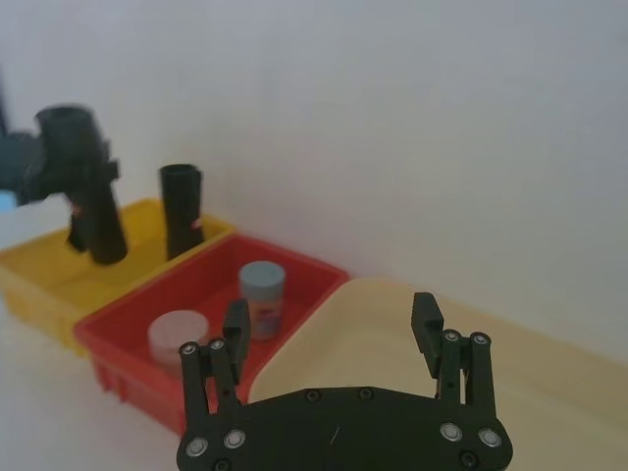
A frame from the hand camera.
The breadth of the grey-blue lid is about 47 millimeters.
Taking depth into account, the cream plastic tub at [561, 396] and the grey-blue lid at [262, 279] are 331 millimeters apart.
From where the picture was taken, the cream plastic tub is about 389 millimeters away.
